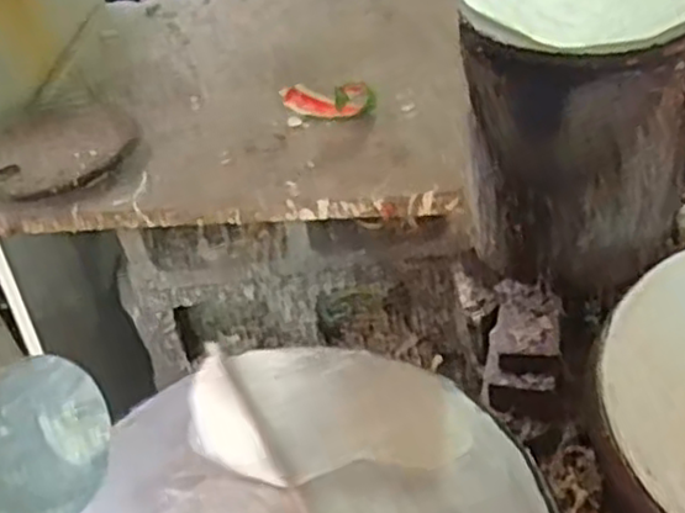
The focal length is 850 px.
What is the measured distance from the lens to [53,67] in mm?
912

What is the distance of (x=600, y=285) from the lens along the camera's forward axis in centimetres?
141.0

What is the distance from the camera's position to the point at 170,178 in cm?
73.6

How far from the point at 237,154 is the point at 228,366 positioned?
18.9cm

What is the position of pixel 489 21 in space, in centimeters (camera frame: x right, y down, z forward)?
(20.9, -33.5, 119.5)

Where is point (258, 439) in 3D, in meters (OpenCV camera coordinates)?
(-0.063, 0.137, 0.637)

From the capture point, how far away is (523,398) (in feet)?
4.673

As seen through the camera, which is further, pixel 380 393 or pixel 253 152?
pixel 253 152

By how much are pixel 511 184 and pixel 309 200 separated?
71.0 cm

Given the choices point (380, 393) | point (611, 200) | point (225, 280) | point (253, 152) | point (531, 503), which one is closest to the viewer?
point (531, 503)

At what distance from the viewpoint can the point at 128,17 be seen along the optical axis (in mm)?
996

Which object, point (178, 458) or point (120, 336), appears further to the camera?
point (120, 336)

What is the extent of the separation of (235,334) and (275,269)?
0.555ft

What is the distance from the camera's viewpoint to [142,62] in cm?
91.1

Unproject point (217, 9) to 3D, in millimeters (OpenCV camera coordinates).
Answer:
(-144, -286, 985)

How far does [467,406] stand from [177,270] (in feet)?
1.345

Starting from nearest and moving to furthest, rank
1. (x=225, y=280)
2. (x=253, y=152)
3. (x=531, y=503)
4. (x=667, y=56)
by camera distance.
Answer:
(x=531, y=503), (x=253, y=152), (x=225, y=280), (x=667, y=56)

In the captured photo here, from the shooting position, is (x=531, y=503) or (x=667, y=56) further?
(x=667, y=56)

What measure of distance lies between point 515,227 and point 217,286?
23.88 inches

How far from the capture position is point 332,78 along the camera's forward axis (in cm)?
83.5

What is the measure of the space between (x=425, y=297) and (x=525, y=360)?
17.75 inches

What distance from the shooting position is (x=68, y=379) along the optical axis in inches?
19.50

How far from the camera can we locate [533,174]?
1.277 m
